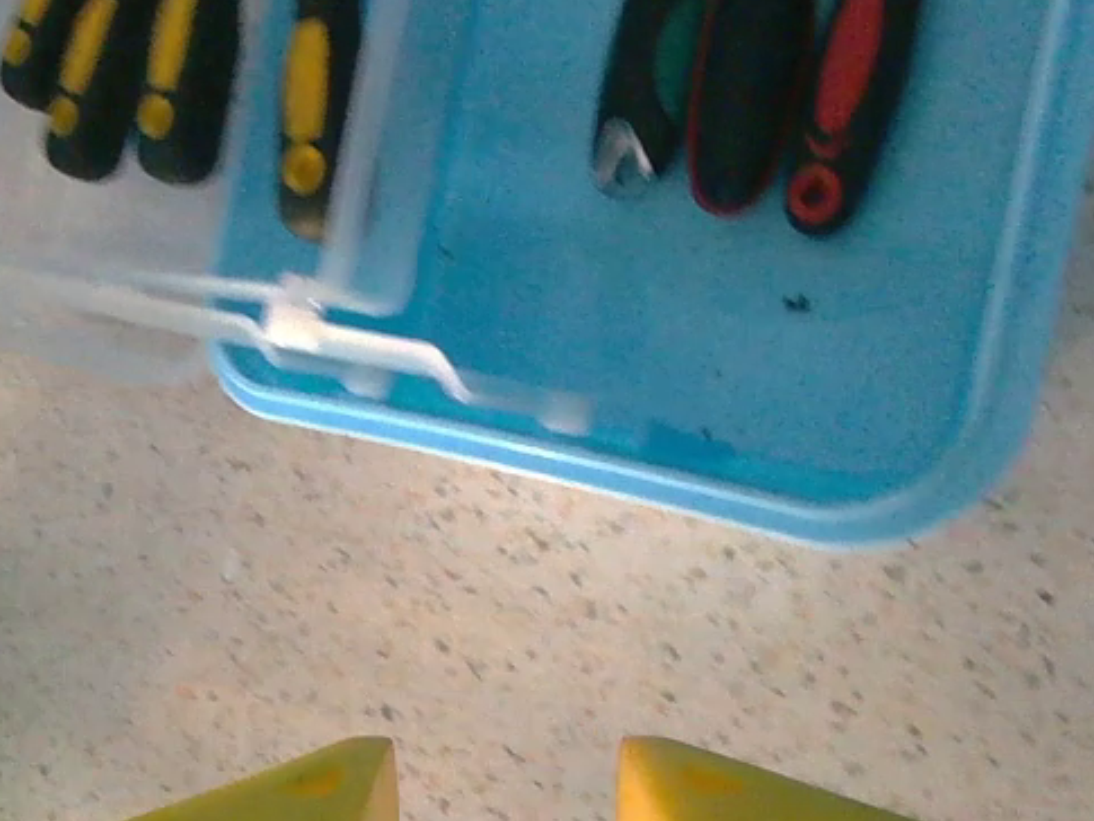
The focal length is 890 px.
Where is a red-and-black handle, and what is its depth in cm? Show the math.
Pixel: (862, 64)
Opposite edges: (819, 56), (906, 80)
Span in pixels = √((906 − 819)² + (80 − 56)²) = 90 px
True span ≈ 1.8 cm
Distance from the camera = focal length × true span ÷ span in pixels = 890 × 1.8 ÷ 90 = 17.8 cm
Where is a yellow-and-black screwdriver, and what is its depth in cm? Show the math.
Pixel: (197, 28)
Opposite edges: (155, 32), (237, 48)
Span in pixels = √((237 − 155)² + (48 − 32)²) = 84 px
True span ≈ 1.6 cm
Distance from the camera = focal length × true span ÷ span in pixels = 890 × 1.6 ÷ 84 = 17.0 cm
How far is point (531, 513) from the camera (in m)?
0.228
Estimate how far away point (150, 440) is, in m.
0.299
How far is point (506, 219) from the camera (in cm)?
23.4
